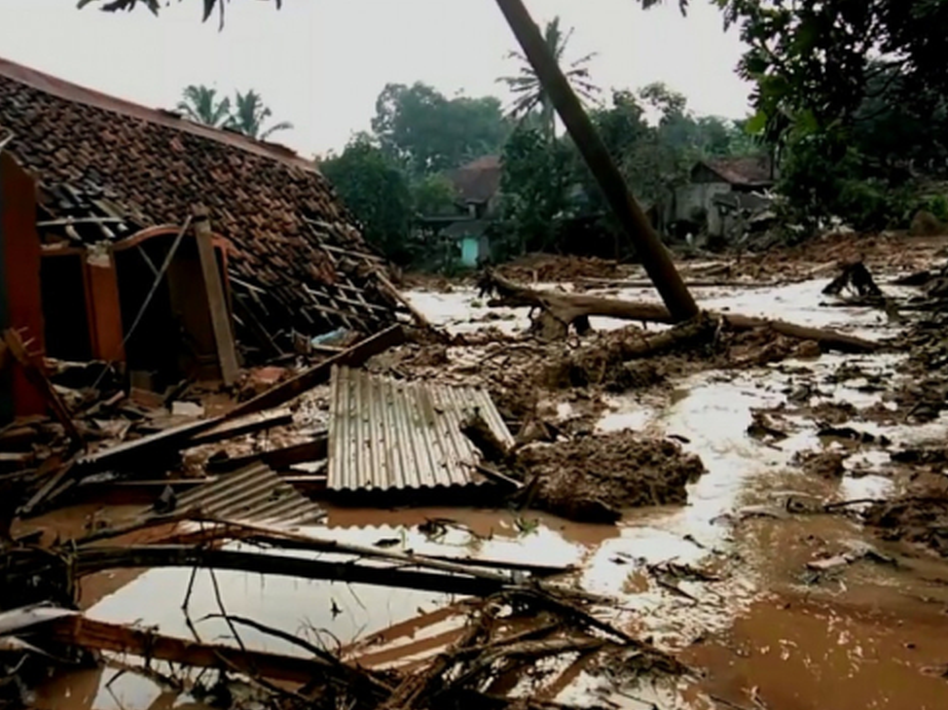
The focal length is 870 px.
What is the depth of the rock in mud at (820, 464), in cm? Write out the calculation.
Opposite edges: (794, 463), (844, 463)
Physical size ≈ 29.4 cm
Size in the image = 844 - 794 = 50 px
Distance from the camera = focal length × physical size / size in the image = 870 × 29.4 / 50 = 511.6 cm
